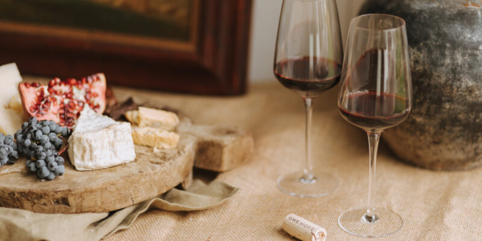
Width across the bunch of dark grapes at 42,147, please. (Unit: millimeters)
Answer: The bunch of dark grapes at 42,147 measures 59 millimeters across.
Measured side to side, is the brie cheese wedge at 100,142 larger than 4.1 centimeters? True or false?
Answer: true
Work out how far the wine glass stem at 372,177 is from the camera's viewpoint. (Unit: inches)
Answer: Relative to the camera, the wine glass stem at 372,177 sits at a depth of 34.2 inches.
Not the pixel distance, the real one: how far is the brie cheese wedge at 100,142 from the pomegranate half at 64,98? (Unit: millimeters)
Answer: The estimated distance from the pomegranate half at 64,98 to the brie cheese wedge at 100,142 is 109 millimeters.
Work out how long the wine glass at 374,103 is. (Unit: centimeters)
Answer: End to end, the wine glass at 374,103 spans about 22.2 centimeters.
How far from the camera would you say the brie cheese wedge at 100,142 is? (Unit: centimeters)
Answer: Seen from the camera, the brie cheese wedge at 100,142 lies at a depth of 86.5 centimeters.
